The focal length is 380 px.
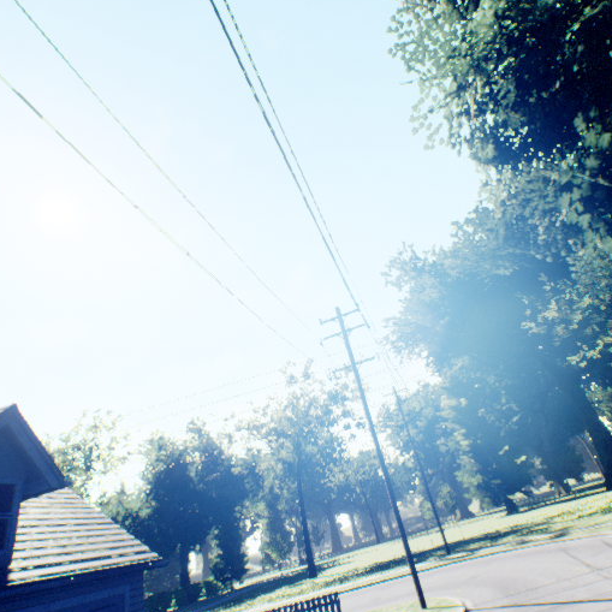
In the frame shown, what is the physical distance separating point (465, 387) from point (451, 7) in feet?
169

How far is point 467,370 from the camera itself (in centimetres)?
5443

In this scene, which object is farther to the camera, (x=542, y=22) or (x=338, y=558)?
(x=338, y=558)

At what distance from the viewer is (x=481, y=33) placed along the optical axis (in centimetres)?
1903

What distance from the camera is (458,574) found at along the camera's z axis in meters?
17.1

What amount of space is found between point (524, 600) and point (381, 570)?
2024cm

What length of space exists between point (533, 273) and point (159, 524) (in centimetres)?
6160

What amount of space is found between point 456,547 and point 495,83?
31042 millimetres

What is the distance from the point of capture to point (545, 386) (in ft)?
161

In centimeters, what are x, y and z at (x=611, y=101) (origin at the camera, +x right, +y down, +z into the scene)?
(1382, -919, 1641)

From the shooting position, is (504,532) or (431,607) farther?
(504,532)

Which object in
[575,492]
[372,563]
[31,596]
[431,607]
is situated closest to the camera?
[31,596]

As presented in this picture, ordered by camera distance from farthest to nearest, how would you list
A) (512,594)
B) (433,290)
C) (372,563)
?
(433,290) → (372,563) → (512,594)

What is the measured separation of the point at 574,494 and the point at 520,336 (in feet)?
89.2

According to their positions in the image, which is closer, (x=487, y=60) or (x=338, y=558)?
(x=487, y=60)

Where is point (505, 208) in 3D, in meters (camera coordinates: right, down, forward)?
(12.71, -6.13, 23.45)

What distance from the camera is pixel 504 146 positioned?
69.8ft

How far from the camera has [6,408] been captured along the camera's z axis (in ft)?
30.0

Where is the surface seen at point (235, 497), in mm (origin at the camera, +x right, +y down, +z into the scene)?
(-11485, 32084, 65218)

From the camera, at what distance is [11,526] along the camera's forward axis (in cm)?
897

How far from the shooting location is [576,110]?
18.6 metres

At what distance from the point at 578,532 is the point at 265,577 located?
66776 mm

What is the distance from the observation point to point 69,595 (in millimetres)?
9343
